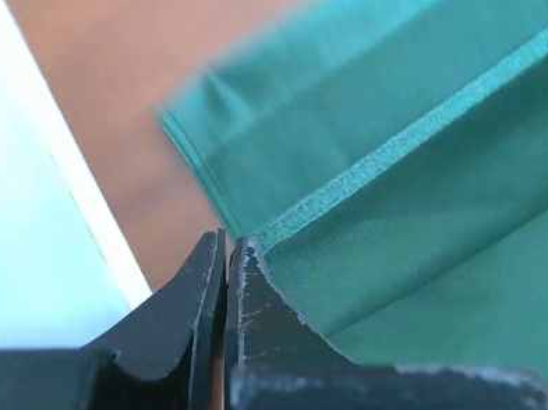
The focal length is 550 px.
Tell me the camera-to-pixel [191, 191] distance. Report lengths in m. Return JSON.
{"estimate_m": 0.259}
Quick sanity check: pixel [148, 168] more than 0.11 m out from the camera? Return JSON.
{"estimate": true}
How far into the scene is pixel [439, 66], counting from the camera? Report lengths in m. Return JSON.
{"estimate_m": 0.241}
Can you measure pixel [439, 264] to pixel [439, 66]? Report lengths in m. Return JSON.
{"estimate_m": 0.089}
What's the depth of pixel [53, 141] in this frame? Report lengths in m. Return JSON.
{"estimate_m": 0.265}
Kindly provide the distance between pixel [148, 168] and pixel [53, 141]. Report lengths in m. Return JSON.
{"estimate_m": 0.051}
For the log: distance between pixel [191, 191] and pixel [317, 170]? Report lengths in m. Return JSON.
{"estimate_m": 0.060}
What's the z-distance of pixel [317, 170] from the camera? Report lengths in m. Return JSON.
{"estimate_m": 0.251}
